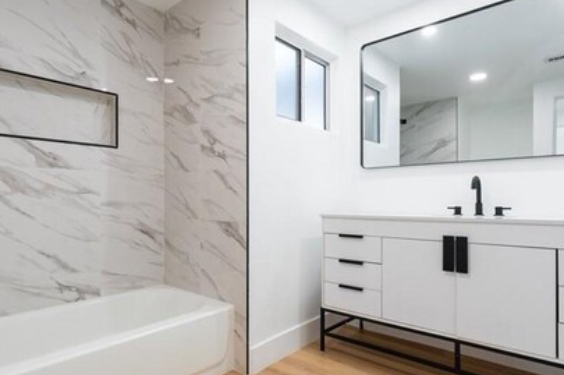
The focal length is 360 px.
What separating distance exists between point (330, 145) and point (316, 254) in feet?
2.86

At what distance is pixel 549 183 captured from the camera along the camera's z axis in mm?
2136

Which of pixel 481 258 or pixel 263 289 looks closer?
pixel 481 258

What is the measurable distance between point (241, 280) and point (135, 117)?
4.66 feet

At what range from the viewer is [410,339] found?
262 centimetres

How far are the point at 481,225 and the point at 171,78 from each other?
2.26 m

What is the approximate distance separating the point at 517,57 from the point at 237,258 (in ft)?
6.92

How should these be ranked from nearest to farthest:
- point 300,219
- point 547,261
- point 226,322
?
point 547,261 → point 226,322 → point 300,219

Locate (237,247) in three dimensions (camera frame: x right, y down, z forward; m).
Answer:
(-0.28, 0.37, 2.17)

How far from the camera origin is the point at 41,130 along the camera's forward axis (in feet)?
6.99

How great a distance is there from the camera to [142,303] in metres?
2.45

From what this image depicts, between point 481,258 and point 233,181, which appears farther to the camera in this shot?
point 233,181

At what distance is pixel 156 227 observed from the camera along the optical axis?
8.74 feet

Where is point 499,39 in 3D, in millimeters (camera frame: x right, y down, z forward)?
(1354, -920, 2353)

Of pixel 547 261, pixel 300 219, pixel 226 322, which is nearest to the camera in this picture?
pixel 547 261

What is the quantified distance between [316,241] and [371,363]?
0.88m

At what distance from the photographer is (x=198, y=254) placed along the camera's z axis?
2.41 m

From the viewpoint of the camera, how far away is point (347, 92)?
299 centimetres

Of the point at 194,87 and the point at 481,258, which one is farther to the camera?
the point at 194,87

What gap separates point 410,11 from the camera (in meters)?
2.70

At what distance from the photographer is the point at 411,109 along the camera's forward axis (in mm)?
2684

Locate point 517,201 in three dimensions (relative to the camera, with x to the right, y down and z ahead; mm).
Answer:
(1412, 90, 2231)

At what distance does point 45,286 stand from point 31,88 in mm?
1204
